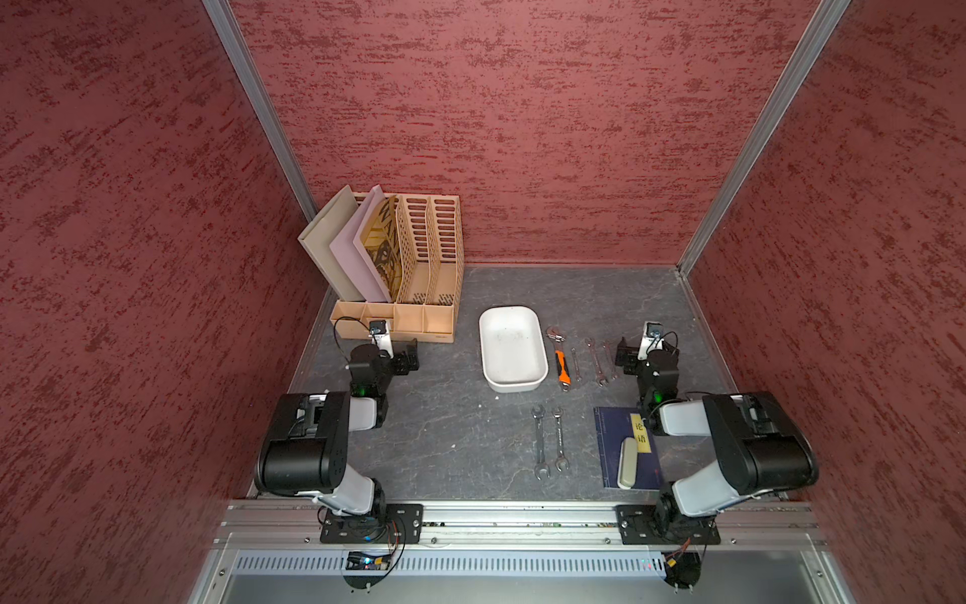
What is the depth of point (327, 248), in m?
0.87
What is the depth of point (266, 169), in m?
0.89
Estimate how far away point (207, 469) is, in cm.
70.7
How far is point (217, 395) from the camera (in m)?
0.73
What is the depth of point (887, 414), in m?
0.62
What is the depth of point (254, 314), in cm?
84.9
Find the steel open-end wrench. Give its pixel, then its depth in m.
(538, 412), 0.913 m
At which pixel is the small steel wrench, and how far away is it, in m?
(589, 344), 1.038 m
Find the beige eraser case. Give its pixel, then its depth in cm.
(627, 477), 77.6 cm
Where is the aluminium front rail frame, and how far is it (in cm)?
(475, 553), 74.0 cm
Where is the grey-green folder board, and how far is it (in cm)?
(317, 240), 89.0 cm
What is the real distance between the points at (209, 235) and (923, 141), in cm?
125.2
